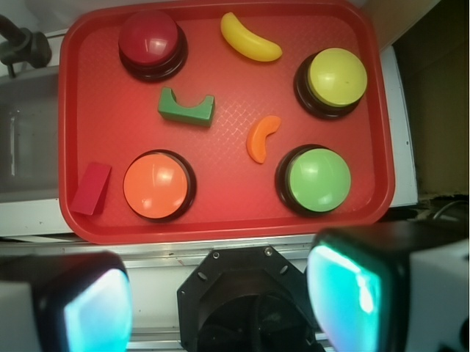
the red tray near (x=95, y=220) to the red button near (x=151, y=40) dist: 0.224 m
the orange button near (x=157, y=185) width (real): 0.070 m
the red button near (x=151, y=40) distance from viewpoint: 0.271 m
